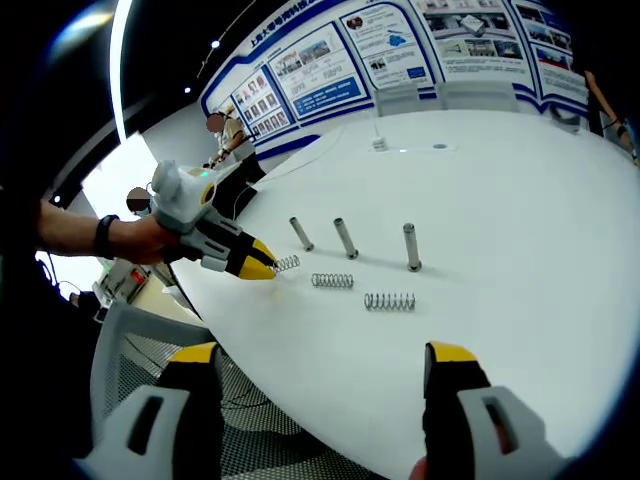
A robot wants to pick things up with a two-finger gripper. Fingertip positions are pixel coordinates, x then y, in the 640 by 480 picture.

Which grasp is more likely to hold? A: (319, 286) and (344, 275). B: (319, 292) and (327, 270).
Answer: B

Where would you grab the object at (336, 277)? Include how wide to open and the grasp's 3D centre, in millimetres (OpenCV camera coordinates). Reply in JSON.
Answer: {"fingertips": [[327, 292], [336, 270]], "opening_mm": 34, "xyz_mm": [10, 41, 256]}

